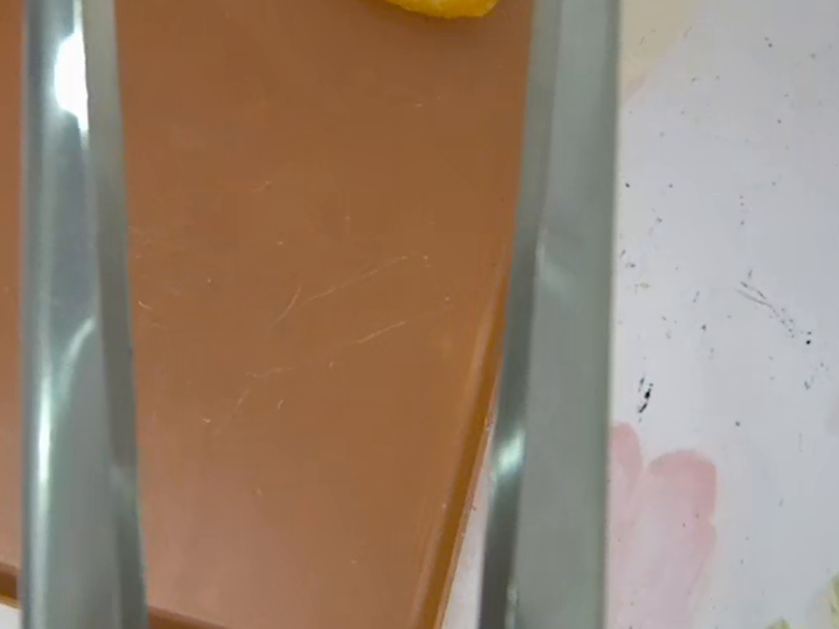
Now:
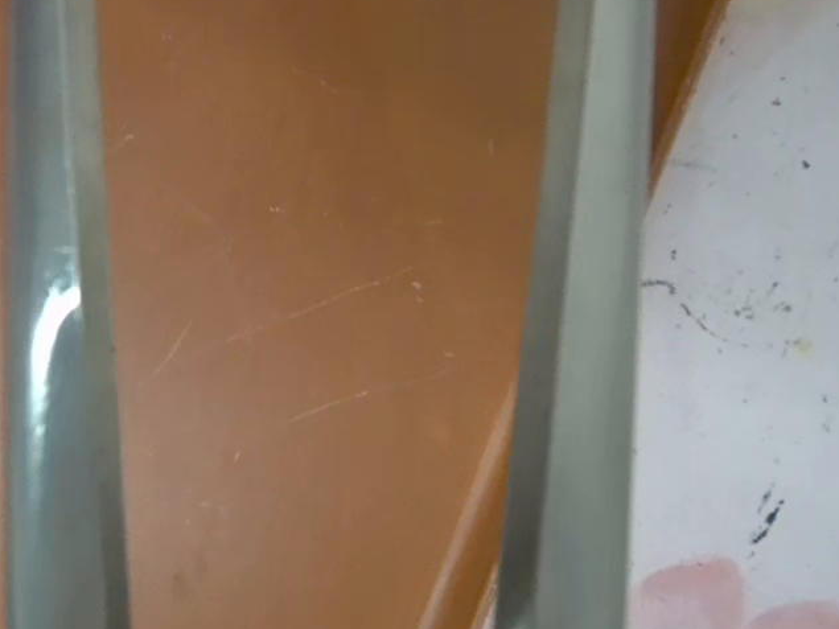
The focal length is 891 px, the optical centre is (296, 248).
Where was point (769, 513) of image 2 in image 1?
[645, 392]
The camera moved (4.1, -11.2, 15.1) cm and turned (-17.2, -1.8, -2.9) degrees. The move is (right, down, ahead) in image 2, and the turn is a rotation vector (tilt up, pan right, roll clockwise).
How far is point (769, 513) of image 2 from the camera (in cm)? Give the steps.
Match in image 1: (645, 392)
Lens distortion: small, but non-square pixels can throw off triangulation
Estimated depth ~ 22.6 cm
